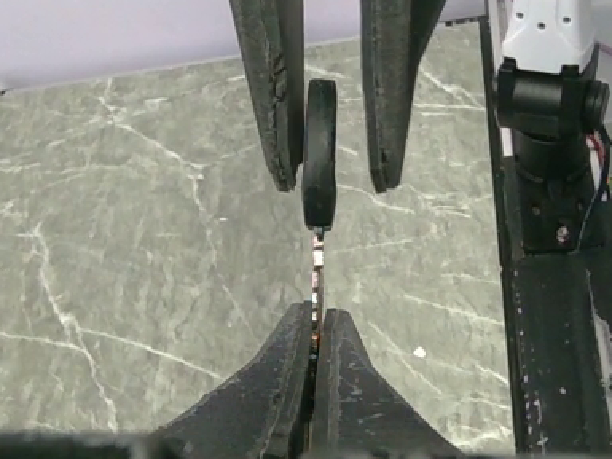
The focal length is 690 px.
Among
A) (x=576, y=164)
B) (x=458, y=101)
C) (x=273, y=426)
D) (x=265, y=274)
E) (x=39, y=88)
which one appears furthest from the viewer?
(x=39, y=88)

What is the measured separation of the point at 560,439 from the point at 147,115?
610mm

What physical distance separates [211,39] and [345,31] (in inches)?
7.10

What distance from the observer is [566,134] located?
0.549m

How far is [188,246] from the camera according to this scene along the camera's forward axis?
0.723m

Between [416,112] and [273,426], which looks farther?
[416,112]

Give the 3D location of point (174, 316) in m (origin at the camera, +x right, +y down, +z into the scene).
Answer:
(-0.126, 0.084, 0.674)

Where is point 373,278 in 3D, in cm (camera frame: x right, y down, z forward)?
(6.4, 4.5, 63.6)

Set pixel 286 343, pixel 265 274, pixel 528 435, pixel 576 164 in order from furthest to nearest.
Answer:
1. pixel 265 274
2. pixel 576 164
3. pixel 528 435
4. pixel 286 343

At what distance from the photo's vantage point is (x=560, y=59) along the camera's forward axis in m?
0.505

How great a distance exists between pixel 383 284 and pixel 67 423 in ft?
1.028

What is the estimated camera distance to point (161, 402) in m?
0.621

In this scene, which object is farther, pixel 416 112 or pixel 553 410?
pixel 416 112

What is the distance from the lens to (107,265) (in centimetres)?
73.9

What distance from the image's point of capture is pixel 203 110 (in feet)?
2.773

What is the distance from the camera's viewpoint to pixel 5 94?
98.3 cm

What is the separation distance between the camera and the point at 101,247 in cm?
75.6

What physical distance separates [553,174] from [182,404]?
1.279ft

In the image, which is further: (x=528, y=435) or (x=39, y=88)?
(x=39, y=88)

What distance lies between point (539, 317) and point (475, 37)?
37.8 cm

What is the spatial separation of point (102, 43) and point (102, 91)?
7.9 cm

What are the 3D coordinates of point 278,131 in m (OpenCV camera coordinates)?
(-0.005, -0.017, 0.124)

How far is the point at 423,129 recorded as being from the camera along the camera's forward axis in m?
0.727
